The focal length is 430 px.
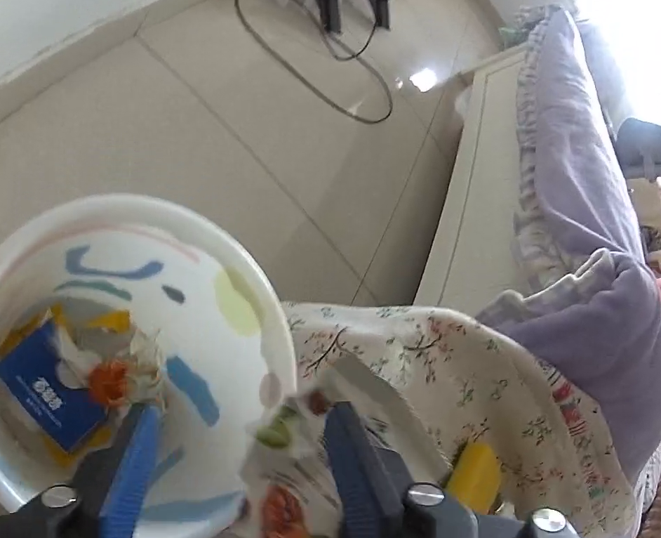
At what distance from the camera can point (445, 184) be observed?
3.799 feet

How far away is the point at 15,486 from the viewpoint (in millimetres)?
136

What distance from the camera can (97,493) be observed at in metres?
0.07

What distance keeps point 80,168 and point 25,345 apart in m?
0.32

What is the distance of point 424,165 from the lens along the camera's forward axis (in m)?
1.10

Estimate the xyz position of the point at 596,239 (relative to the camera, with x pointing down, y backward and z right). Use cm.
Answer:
(-4.2, -46.4, 33.6)

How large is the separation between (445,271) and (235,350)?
0.62 m

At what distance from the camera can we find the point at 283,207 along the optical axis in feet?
2.35

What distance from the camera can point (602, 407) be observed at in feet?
1.15

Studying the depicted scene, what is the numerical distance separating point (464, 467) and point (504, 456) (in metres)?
0.08

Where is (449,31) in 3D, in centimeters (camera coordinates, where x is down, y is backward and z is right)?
(-104.5, -166.3, 57.2)

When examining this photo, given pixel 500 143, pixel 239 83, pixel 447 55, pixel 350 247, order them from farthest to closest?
pixel 447 55 > pixel 500 143 > pixel 350 247 > pixel 239 83

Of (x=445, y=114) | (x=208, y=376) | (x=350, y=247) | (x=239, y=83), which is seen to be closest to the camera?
(x=208, y=376)

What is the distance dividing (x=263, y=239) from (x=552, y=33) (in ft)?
4.00

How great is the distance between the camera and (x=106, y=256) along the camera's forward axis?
256 mm

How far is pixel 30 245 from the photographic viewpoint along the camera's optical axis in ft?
0.56

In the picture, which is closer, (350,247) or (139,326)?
(139,326)

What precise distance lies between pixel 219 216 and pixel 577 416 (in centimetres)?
53.2

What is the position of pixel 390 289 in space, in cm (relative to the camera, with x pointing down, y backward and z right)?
(3.9, -87.1, 12.2)

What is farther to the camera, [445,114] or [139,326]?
[445,114]

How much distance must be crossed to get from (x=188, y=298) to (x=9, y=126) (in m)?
0.39

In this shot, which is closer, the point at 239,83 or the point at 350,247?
the point at 239,83

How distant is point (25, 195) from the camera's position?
42.0 centimetres
